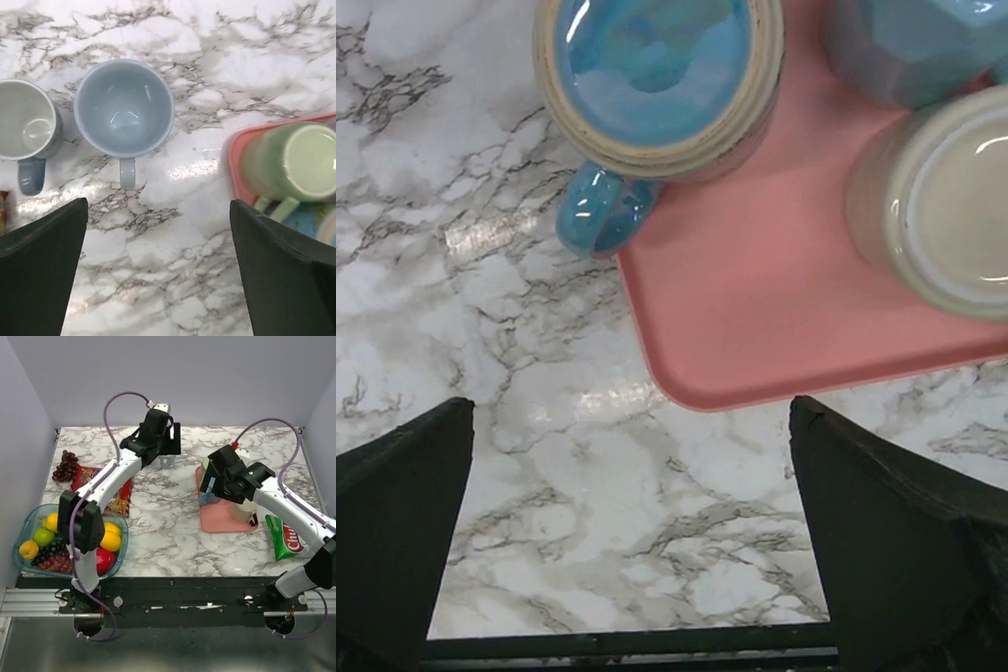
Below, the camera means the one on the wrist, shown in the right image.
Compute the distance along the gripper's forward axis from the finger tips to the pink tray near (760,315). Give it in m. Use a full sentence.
The approach depth from the fingertips to the pink tray near (760,315) is about 0.125 m.
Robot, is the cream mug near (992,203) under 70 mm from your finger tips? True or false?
False
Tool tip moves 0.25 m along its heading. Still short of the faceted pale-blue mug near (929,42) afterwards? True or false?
False
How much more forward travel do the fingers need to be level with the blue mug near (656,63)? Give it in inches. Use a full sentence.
Moving straight along its axis, the tool tip reaches the level of the blue mug near (656,63) after 3.9 in.
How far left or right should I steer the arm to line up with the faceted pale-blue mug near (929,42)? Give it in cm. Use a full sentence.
The sideways correction needed to align the end effector with the faceted pale-blue mug near (929,42) is 9.7 cm to the right.
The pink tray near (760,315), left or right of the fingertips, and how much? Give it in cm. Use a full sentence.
For the fingers to line up with the pink tray near (760,315), the hand should shift 6.7 cm to the right.
